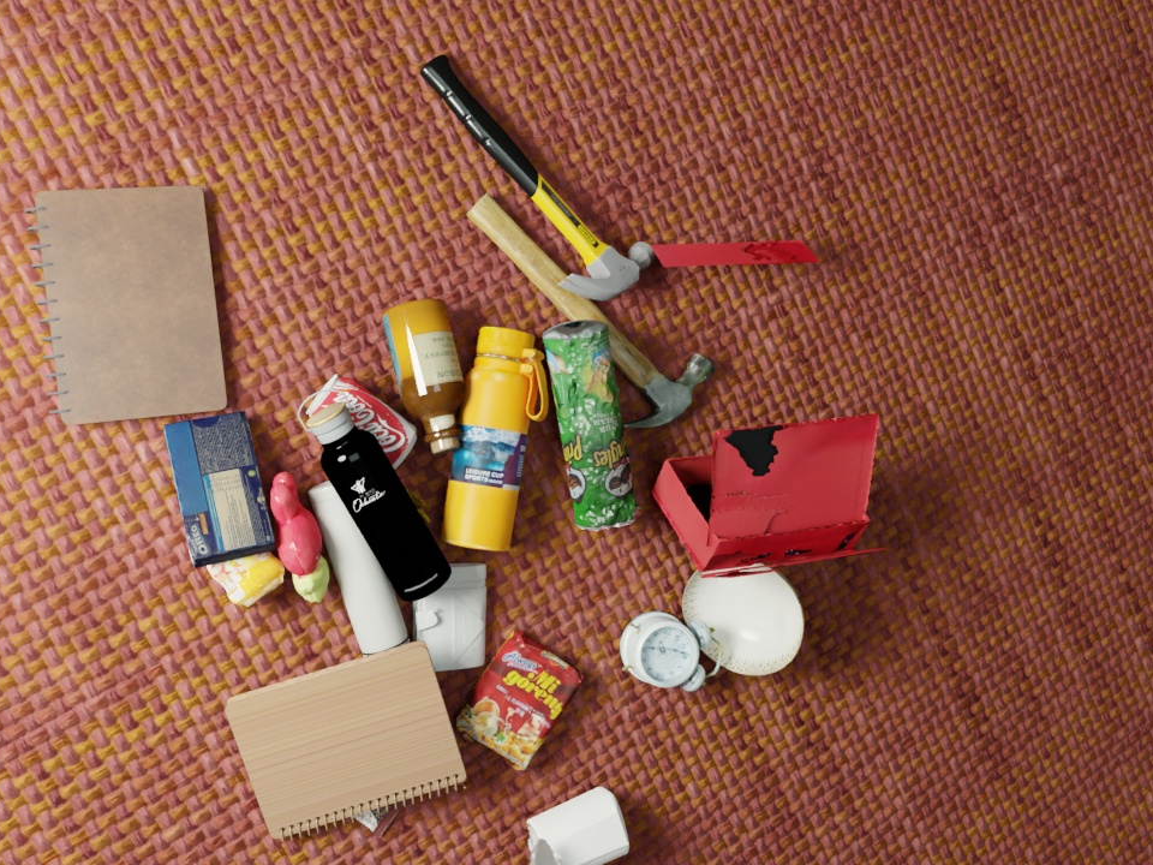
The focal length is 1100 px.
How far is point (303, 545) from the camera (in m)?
1.09
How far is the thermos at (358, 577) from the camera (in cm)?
114.9
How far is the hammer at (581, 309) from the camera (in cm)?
122.7
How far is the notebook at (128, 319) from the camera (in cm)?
108.8
